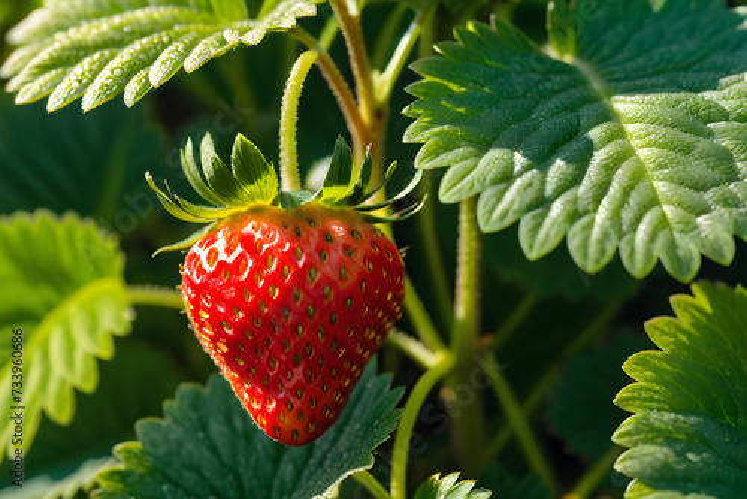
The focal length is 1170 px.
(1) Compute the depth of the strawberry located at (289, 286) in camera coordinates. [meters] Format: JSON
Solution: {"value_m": 0.17}
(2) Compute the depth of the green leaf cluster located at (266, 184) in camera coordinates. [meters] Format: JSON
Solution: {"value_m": 0.17}
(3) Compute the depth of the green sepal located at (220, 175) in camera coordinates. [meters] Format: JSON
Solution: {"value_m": 0.17}
